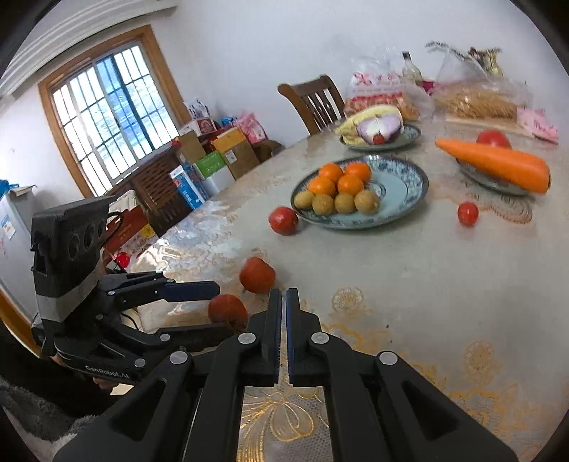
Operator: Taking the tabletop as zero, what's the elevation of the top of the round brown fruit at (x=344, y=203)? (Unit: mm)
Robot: Approximately 26 millimeters.
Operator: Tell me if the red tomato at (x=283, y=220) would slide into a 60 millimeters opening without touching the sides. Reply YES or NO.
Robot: YES.
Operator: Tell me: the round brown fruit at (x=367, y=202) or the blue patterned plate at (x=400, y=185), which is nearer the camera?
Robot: The round brown fruit.
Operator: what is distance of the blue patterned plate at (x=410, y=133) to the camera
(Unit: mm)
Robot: Approximately 359 millimeters.
